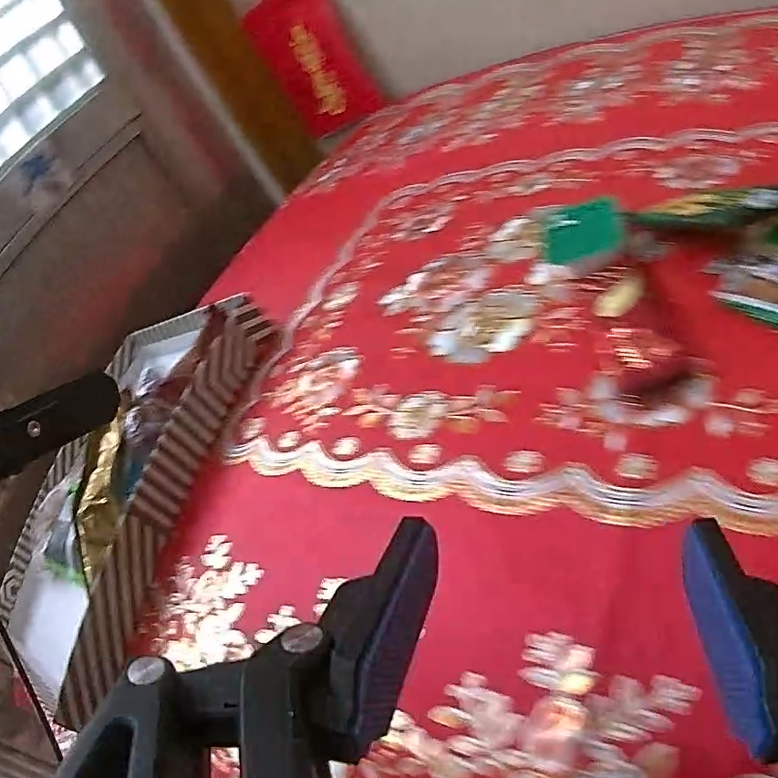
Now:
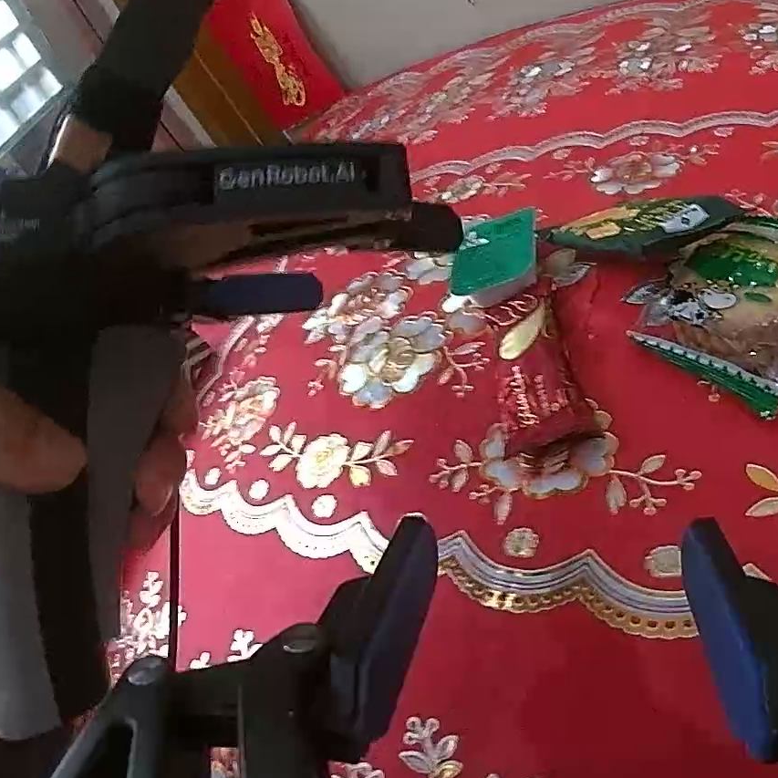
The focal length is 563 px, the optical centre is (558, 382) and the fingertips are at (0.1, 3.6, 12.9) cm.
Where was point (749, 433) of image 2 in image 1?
out of view
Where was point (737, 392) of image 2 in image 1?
out of view
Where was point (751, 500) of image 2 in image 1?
out of view
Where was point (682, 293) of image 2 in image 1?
[764, 258]
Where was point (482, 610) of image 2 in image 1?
[602, 528]
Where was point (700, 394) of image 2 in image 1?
out of view
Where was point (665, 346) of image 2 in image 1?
[751, 302]
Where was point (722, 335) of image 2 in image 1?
out of view
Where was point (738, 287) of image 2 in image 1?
out of view
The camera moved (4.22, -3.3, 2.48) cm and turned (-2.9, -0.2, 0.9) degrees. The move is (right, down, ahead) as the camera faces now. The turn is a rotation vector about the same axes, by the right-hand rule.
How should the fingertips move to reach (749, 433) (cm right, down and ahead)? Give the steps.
Match in image 1: out of view, so can't triangulate
Estimated depth: about 17.5 cm
Right of the camera: about 6.2 cm
Down from the camera: about 1.7 cm
From the fingertips = (right, down, depth) - fingertips = (6.2, 1.7, 17.5) - (0.1, 3.6, 12.9) = (6.1, -1.9, 4.6) cm
Between the fingers? no
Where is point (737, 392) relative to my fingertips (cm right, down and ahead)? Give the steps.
Match in image 1: out of view, so can't triangulate
Estimated depth: about 17.9 cm
Right of the camera: about 5.9 cm
Down from the camera: about 0.3 cm
From the fingertips = (right, down, depth) - fingertips = (5.9, 0.3, 17.9) - (0.1, 3.6, 12.9) = (5.8, -3.3, 5.0) cm
Between the fingers? no
